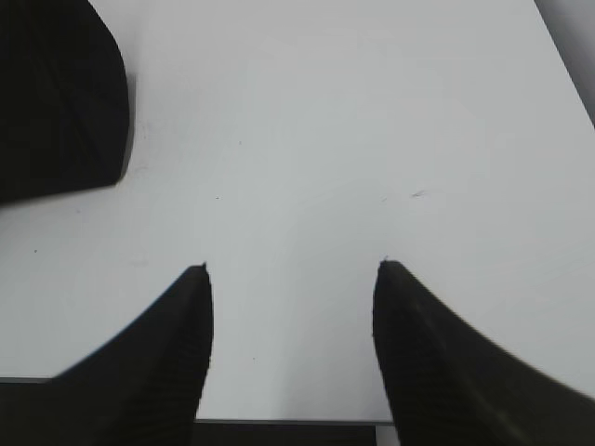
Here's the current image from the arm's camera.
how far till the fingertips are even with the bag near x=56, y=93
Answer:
About 0.245 meters
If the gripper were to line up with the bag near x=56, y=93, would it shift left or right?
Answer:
Left
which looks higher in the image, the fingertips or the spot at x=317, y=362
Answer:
The fingertips
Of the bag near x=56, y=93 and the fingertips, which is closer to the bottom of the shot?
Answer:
The fingertips
